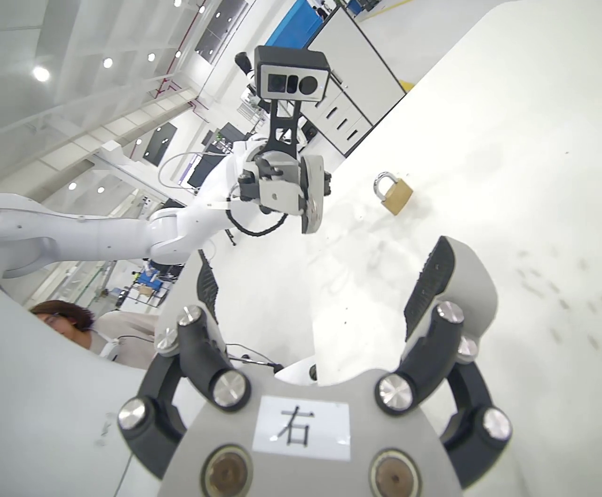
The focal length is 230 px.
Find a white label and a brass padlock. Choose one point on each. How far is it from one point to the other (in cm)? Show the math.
White label: pixel (291, 427), depth ≈ 5.2 cm
Brass padlock: pixel (398, 196), depth ≈ 31.8 cm
Offset across the image ≈ 17.3 cm
Depth offset = 31.8 - 5.2 = 26.6 cm
Distance = √(offset across the image² + depth offset²) = √(17.3² + 26.6²) = 31.7 cm
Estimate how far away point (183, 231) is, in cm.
39.0
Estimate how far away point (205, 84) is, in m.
4.91
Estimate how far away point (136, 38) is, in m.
3.43
